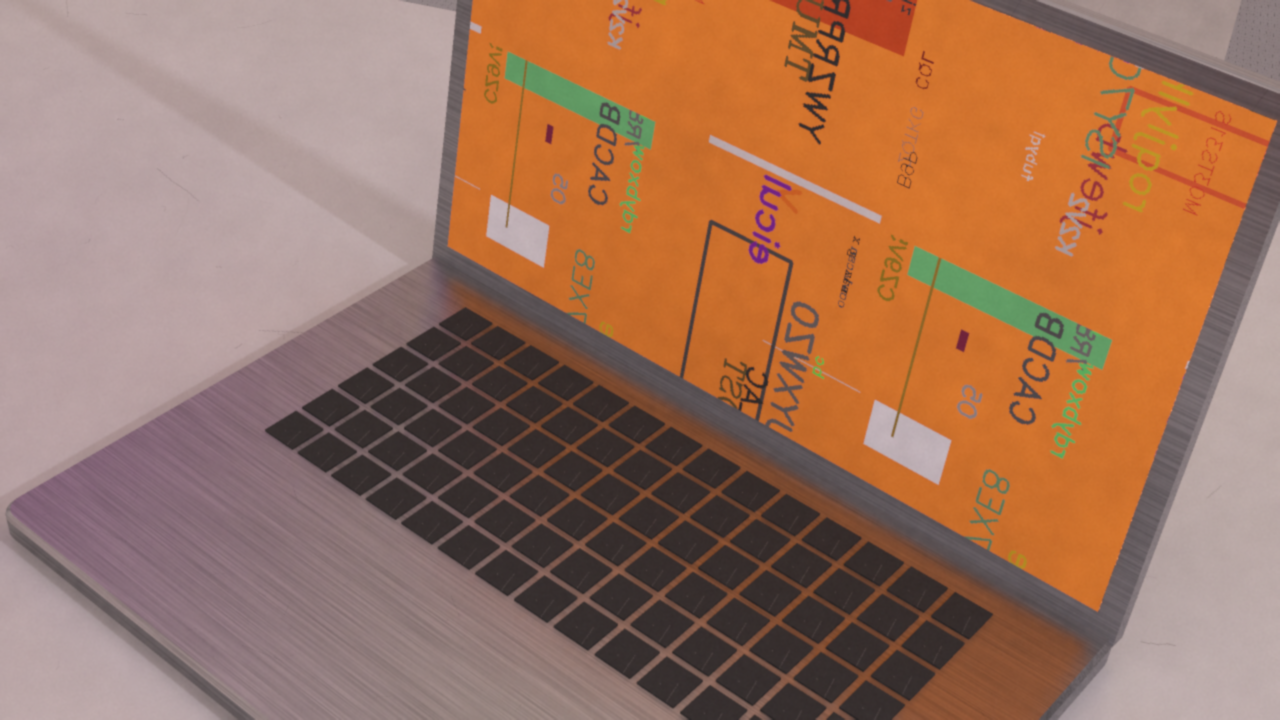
### i need the depth for the surface at (596, 630)
I need it in cm. Digits only.
62.0

### How big is the depth gap between the surface at (1275, 248) and the surface at (262, 463)? I need it in cm. Digits only.
17.4

### Tell me the distance between the laptop at (721, 381) and the surface at (1275, 248). I need it in cm. Digits only.
31.5

